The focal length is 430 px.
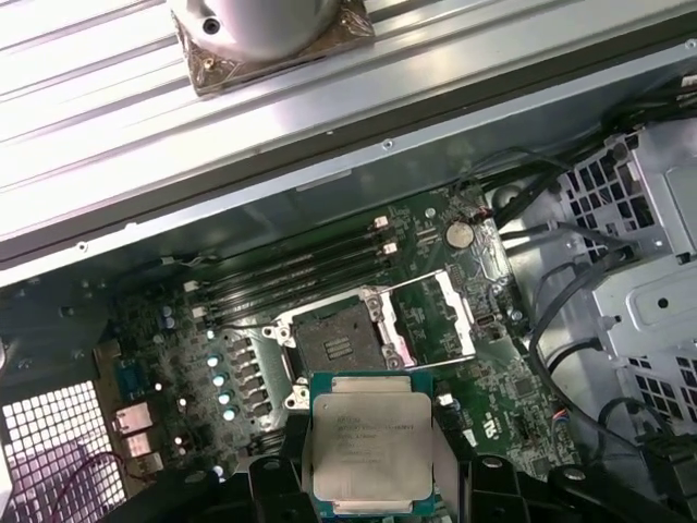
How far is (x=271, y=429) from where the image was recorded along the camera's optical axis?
0.321m

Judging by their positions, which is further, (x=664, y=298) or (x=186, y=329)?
(x=186, y=329)

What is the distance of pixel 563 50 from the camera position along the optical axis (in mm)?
356

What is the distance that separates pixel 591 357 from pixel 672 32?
0.233 meters

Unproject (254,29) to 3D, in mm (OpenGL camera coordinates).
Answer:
(-70, 180, -327)

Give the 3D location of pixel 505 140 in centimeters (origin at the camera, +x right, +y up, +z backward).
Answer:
(9.8, 7.8, -26.4)

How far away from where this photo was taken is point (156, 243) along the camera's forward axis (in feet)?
0.814

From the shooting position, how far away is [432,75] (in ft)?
1.182

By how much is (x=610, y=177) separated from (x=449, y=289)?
0.128 metres

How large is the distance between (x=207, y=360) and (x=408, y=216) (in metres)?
0.187

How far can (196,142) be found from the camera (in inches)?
14.33

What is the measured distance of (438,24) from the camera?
1.193ft

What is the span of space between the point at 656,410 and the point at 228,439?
1.034ft

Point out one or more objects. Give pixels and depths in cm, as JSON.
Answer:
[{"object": "cpu cover", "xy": [442, 317], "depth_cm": 32.5}]

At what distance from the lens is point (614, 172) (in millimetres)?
273

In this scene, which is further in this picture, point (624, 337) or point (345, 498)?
point (624, 337)

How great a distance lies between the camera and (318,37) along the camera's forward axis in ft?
1.166

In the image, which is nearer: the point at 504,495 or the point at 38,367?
the point at 504,495
